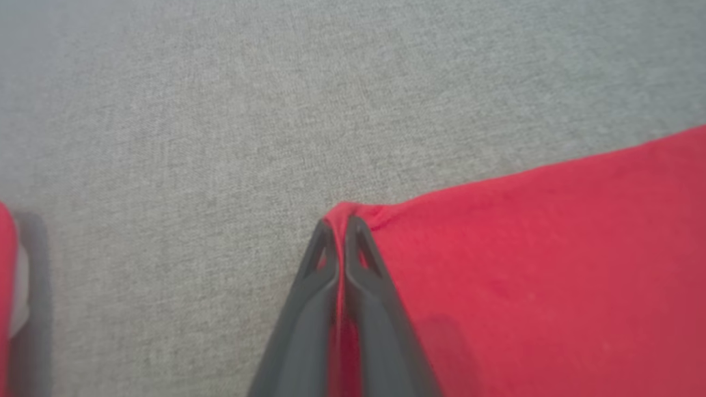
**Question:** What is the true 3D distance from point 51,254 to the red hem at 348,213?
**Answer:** 10.6 centimetres.

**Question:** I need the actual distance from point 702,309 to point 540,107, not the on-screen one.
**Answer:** 7.8 centimetres.

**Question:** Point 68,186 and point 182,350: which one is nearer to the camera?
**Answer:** Point 182,350.

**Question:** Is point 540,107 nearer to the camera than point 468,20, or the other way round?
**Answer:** Point 540,107.

